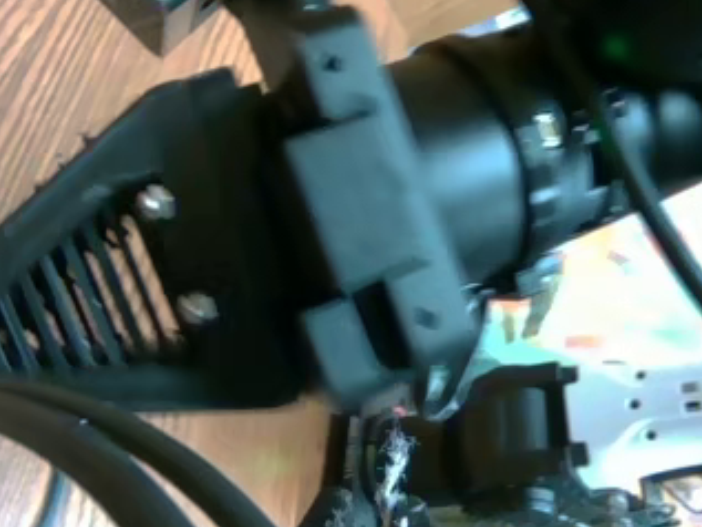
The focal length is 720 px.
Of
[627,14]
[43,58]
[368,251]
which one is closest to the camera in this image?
[368,251]

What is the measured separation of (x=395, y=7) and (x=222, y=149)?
0.76 m

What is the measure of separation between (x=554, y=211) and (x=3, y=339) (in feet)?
0.37

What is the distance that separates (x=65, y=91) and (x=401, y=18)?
1.850ft

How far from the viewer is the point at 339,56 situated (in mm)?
119

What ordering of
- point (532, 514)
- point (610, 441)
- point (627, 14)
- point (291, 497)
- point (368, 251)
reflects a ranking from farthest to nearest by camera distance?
point (291, 497) > point (532, 514) > point (610, 441) > point (627, 14) > point (368, 251)

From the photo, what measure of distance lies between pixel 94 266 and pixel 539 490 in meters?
0.33

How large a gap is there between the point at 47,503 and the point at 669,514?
143.3 cm

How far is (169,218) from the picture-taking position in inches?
5.30

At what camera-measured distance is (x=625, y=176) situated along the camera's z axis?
0.16 m

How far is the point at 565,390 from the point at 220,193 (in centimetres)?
32.2

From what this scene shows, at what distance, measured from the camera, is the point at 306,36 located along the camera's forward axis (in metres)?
0.12

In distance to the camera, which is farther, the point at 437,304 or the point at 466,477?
the point at 466,477

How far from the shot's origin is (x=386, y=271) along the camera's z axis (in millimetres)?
120

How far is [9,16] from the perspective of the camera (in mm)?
346

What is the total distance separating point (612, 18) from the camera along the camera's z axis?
147 mm

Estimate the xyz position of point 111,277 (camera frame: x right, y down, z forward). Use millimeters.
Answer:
(-44, 3, 135)

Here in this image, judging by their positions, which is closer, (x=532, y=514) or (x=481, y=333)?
(x=481, y=333)

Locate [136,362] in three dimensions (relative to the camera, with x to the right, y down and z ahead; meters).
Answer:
(-0.040, 0.019, 0.137)

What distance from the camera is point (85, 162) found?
0.432 feet

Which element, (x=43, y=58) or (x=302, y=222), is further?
(x=43, y=58)

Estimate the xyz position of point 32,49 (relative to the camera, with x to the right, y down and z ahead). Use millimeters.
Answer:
(-154, -103, 354)

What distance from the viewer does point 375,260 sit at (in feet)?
0.39
